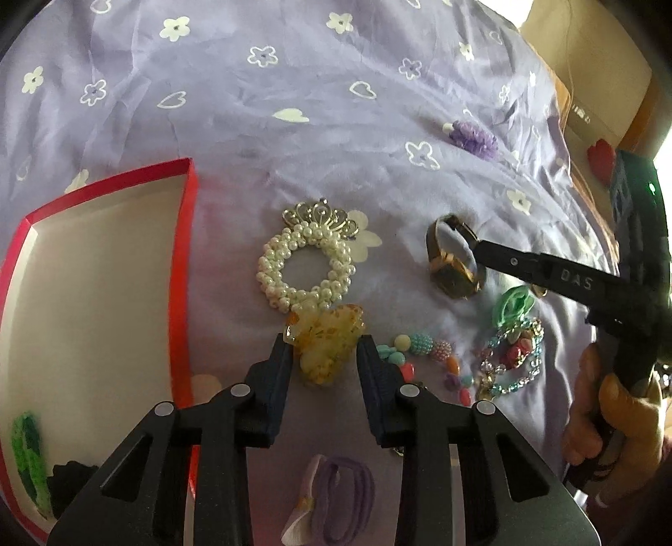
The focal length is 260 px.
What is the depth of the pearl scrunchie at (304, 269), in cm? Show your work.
Real span: about 5.8 cm
Opposite edges: (260, 285), (350, 251)
Apparent span = sqrt((350 - 260)^2 + (285 - 251)^2) = 96 px
Depth = focal length * real span / apparent span = 260 * 5.8 / 96 = 15.7 cm
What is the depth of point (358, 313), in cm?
12.1
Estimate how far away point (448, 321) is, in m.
0.154
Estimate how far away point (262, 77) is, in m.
0.251
